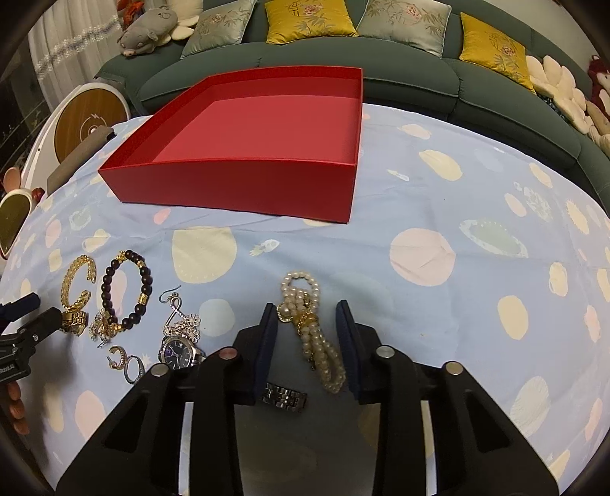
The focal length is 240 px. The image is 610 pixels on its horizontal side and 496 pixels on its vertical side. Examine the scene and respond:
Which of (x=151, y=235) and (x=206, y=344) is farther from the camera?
(x=151, y=235)

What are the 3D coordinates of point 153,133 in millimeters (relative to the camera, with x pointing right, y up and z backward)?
(-183, 138, -216)

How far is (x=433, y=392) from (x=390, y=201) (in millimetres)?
136

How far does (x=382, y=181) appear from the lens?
17.9 centimetres

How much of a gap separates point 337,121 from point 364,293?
20.1cm

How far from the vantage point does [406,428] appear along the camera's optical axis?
4.3 centimetres

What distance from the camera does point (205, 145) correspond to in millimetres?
232

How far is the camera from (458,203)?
16.3 centimetres

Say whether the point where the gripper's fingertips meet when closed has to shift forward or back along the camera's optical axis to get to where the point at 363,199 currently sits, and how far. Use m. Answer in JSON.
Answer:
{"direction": "forward", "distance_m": 0.040}

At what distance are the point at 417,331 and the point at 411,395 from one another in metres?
0.07

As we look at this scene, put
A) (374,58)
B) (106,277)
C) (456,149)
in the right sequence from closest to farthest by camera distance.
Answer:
(106,277) → (456,149) → (374,58)

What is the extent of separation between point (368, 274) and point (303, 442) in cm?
10.1

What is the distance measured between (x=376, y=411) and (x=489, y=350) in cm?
8.0

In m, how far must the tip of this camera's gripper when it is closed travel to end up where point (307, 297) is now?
0.009

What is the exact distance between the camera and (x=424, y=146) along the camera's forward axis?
0.680 ft

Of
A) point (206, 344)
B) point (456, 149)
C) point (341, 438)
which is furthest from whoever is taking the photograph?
point (456, 149)

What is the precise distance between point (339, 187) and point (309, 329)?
80 mm

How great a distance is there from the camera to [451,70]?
0.52m

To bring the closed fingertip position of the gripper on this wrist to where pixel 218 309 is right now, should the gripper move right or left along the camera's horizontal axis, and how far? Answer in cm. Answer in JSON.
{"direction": "left", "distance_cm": 5.3}

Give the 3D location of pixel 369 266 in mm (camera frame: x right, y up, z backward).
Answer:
(39, -12, -139)

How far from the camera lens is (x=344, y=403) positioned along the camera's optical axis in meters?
0.10

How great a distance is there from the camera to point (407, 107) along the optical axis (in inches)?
25.54

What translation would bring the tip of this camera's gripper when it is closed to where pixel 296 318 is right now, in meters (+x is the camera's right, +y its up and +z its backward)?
(-0.006, -0.001, 0.008)

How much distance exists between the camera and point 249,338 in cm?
8.8

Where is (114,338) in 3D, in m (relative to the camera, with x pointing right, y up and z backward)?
(-0.138, -0.066, -0.118)

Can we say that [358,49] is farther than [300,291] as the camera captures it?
Yes

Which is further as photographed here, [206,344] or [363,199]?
[363,199]
